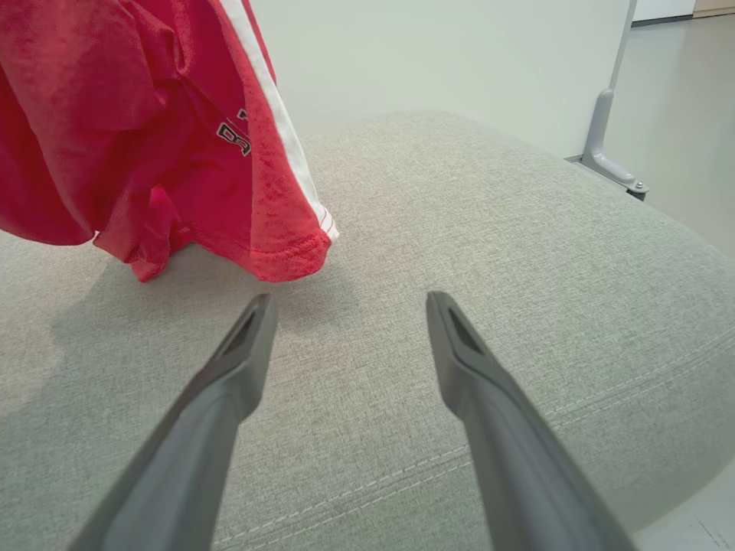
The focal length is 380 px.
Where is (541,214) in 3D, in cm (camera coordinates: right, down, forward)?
(14.0, -4.9, 31.8)

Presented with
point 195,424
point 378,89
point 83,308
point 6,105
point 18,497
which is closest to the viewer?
point 195,424

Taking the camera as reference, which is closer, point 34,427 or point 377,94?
point 34,427

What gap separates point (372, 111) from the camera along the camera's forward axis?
83.8 centimetres

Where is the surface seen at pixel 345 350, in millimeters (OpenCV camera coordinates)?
(-13, 45, 226)

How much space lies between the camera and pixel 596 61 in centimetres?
92.8

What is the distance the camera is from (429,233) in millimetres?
302

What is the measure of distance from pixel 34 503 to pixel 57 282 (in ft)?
0.55

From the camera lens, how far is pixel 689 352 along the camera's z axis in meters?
0.24

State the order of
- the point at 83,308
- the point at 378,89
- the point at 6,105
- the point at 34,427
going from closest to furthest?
the point at 6,105
the point at 34,427
the point at 83,308
the point at 378,89

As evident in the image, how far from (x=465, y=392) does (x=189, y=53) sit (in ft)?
0.59

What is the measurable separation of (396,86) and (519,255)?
67.6 cm

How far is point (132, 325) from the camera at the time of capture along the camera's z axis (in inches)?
9.31

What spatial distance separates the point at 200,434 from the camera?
0.07 meters

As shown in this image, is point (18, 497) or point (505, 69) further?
point (505, 69)

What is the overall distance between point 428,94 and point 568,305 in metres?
0.74

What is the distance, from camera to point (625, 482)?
22.5 centimetres

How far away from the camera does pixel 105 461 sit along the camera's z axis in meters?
0.18

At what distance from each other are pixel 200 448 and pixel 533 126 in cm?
110.6

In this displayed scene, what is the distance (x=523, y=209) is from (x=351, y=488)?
25.2 cm

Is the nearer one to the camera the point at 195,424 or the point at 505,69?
the point at 195,424

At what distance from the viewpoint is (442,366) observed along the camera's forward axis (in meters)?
0.09

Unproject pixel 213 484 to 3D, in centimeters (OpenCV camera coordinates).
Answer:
(-2.7, 3.7, 6.5)
